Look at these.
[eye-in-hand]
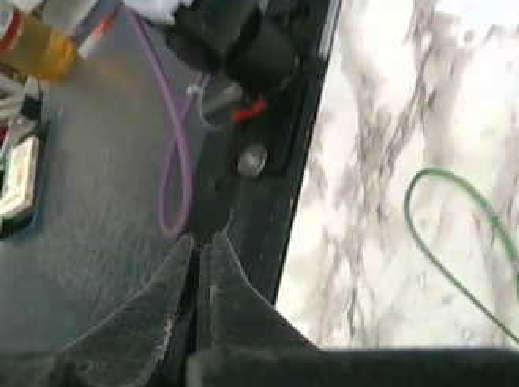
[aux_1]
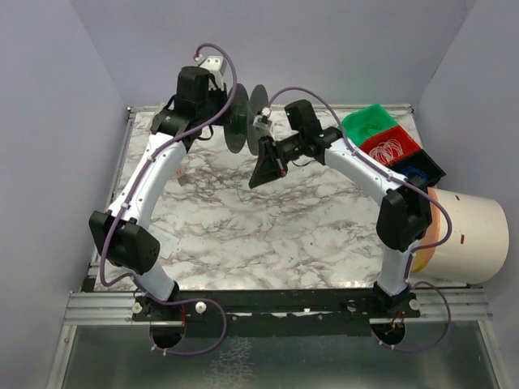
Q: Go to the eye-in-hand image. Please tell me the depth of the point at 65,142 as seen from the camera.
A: About 78.4 cm.
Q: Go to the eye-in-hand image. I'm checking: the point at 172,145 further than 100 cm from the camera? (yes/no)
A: No.
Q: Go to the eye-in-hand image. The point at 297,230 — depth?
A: About 47.7 cm.
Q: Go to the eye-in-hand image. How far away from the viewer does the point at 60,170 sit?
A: About 76.1 cm.
